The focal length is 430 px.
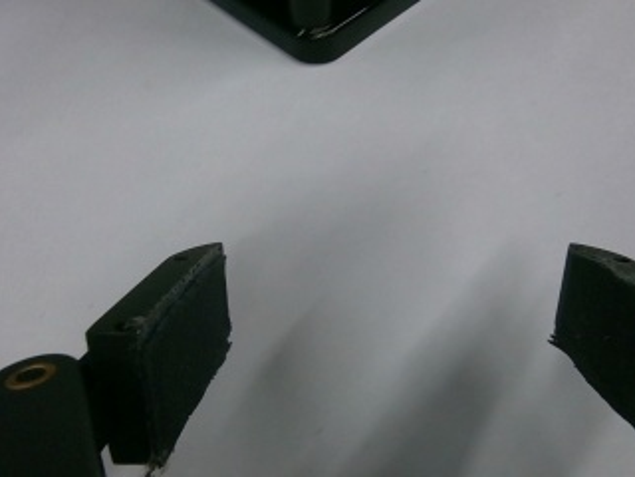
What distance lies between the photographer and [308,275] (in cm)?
13.9

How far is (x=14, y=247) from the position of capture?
151 mm

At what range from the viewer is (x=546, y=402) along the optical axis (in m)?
0.12

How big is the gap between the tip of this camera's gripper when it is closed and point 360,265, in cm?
2.8

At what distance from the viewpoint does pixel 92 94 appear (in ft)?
0.59

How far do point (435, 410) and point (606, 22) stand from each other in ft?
0.62

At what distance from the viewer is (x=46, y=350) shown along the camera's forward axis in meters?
0.13

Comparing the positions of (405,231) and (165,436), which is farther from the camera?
(405,231)

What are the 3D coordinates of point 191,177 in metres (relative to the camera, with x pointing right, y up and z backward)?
(-0.045, 0.022, -0.159)

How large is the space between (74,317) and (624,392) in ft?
0.47

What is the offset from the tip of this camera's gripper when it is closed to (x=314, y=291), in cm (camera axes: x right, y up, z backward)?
(-2.0, -0.9, -2.4)

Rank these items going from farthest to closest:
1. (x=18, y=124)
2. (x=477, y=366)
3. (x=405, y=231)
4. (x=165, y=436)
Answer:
(x=18, y=124), (x=405, y=231), (x=477, y=366), (x=165, y=436)

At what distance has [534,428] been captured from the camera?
113 mm

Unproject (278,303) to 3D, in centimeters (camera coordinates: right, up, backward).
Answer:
(-1.2, -2.0, -13.6)

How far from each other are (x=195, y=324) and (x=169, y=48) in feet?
0.50

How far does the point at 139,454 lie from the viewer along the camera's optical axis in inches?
2.68

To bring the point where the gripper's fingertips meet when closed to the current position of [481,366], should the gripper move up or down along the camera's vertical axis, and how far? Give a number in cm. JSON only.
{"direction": "down", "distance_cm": 3.0}

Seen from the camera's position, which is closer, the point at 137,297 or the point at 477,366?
the point at 137,297

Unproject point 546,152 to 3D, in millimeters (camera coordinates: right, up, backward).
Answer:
(86, 32, -154)

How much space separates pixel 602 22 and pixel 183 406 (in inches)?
8.92

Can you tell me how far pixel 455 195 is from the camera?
148 mm

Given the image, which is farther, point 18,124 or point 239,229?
point 18,124

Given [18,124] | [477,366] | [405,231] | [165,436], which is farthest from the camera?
[18,124]

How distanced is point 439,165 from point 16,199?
15.0 centimetres

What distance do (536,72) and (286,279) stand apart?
0.443 ft

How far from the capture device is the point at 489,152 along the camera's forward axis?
156mm

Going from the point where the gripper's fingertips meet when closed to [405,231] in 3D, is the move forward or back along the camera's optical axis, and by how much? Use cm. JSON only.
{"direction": "forward", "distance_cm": 3.1}
